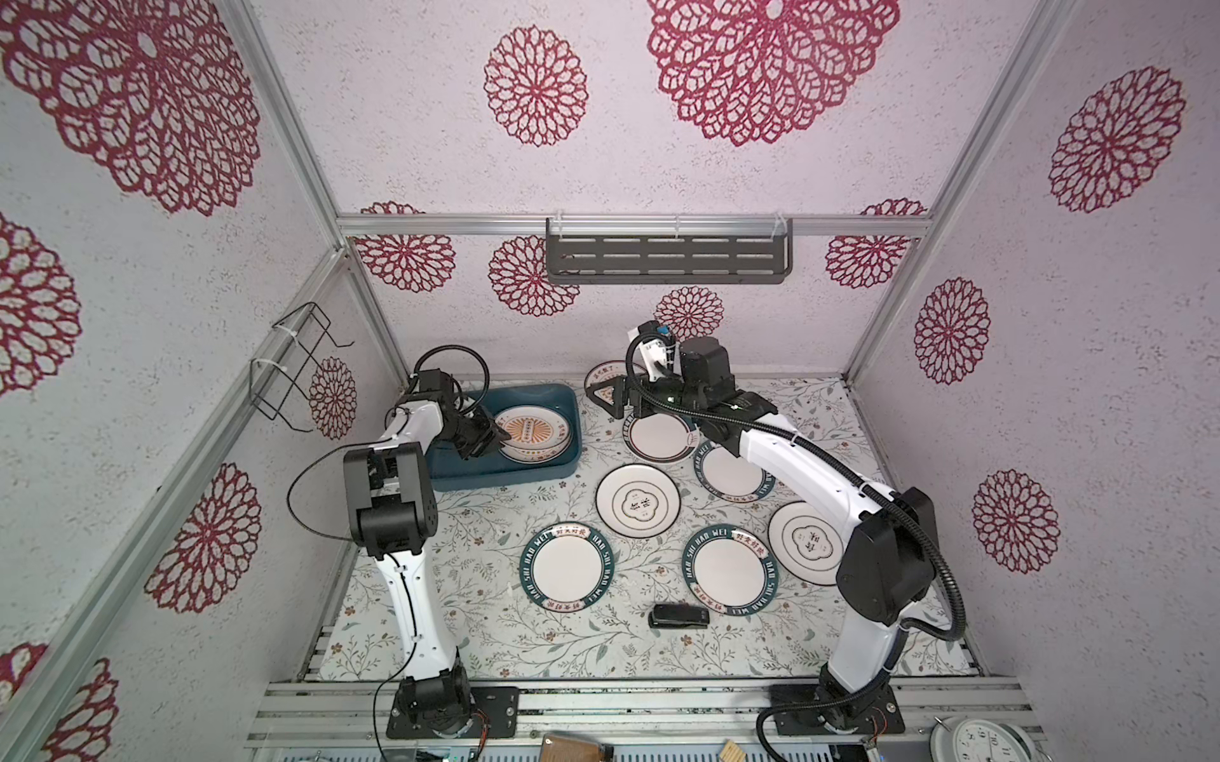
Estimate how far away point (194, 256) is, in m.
0.639
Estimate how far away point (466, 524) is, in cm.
97.4
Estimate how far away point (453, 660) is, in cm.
67.4
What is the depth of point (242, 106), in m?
0.731
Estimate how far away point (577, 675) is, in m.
0.793
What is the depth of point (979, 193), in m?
0.872
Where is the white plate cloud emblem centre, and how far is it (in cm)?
(635, 501), 100.5 cm
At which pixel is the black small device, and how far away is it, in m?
(662, 615), 0.813 m
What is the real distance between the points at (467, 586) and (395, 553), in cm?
32.4
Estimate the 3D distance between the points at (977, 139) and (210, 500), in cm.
136.6
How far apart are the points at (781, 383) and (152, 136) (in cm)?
123.5
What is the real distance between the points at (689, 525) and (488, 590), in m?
0.415
